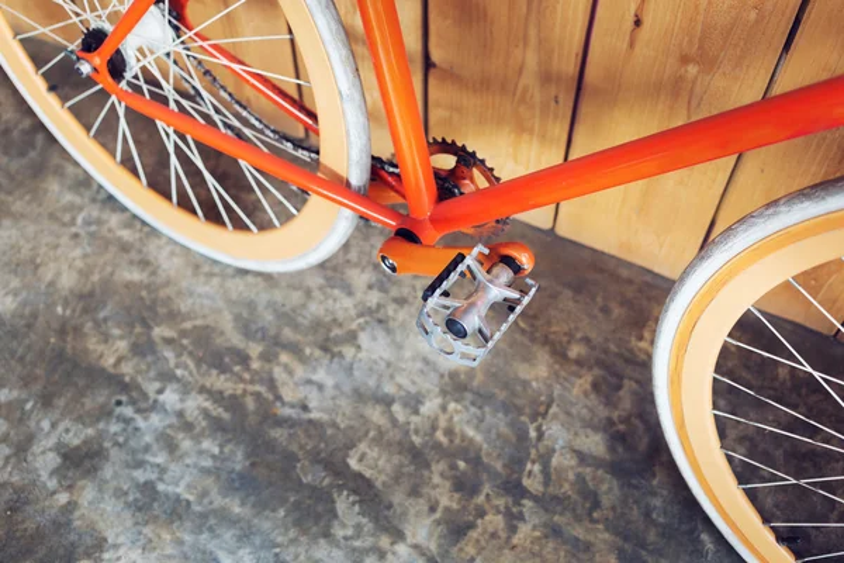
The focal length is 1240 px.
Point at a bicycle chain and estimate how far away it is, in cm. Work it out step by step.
Location: (289, 141)
Edges: (170, 62), (505, 220)
Size in pixels = √((505 − 170)² + (220 − 62)²) = 370 px
Physical size ≈ 45.7 cm
Distance from the camera = focal length × physical size / size in pixels = 1240 × 45.7 / 370 = 153.2 cm
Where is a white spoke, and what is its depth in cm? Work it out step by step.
Location: (203, 168)
Edges: (152, 65), (252, 231)
Size in pixels = √((252 − 152)² + (231 − 65)²) = 194 px
Physical size ≈ 28.2 cm
Distance from the camera = focal length × physical size / size in pixels = 1240 × 28.2 / 194 = 180.2 cm
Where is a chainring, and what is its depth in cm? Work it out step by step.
Location: (466, 182)
Edges: (440, 140), (497, 235)
Size in pixels = √((497 − 440)² + (235 − 140)²) = 111 px
Physical size ≈ 13.3 cm
Distance from the camera = focal length × physical size / size in pixels = 1240 × 13.3 / 111 = 148.6 cm
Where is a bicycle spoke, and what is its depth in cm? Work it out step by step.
Location: (176, 163)
Edges: (141, 79), (203, 221)
Size in pixels = √((203 − 141)² + (221 − 79)²) = 155 px
Physical size ≈ 21.9 cm
Distance from the camera = focal length × physical size / size in pixels = 1240 × 21.9 / 155 = 175.2 cm
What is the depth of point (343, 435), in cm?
159.2
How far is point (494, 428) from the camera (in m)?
1.593
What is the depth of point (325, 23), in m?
1.360
